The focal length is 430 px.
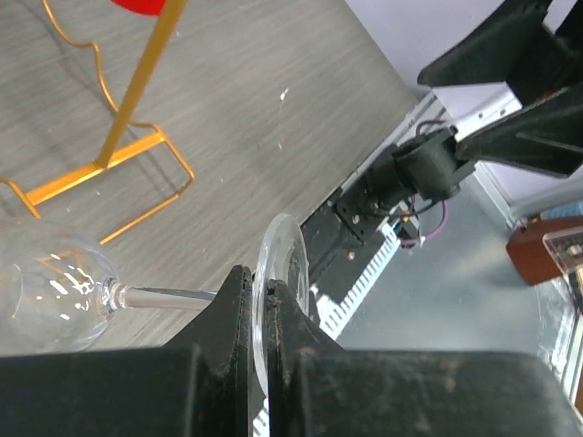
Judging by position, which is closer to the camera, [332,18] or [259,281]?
[259,281]

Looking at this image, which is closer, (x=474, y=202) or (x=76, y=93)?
(x=76, y=93)

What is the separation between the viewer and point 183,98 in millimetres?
526

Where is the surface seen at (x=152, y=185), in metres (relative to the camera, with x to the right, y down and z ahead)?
(-0.152, -0.036, 0.467)

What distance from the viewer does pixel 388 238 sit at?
0.651 m

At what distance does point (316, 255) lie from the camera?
56.5 cm

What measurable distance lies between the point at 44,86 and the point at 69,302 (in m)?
0.350

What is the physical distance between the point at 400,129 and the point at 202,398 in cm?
76.9

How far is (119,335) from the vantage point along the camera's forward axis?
399 mm

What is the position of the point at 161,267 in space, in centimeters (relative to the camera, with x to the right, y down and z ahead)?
(-13.6, 5.1, 44.4)

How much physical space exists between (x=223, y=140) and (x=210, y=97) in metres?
0.061

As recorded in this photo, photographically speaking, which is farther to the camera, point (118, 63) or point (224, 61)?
point (224, 61)

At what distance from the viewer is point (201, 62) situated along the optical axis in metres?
0.561

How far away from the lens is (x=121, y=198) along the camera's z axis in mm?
442

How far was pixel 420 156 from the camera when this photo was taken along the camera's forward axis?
0.550m

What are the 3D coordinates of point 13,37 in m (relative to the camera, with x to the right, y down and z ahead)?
(-0.285, -0.186, 0.431)

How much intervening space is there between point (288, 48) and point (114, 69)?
0.282 metres

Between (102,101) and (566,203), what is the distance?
2.667 feet

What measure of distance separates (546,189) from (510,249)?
13.8cm

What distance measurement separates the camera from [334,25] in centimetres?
75.3

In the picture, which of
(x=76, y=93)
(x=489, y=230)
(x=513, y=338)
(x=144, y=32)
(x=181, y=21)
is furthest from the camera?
(x=489, y=230)

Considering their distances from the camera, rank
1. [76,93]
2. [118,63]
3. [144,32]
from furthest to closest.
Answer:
1. [144,32]
2. [118,63]
3. [76,93]

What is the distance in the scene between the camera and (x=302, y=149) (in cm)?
61.4
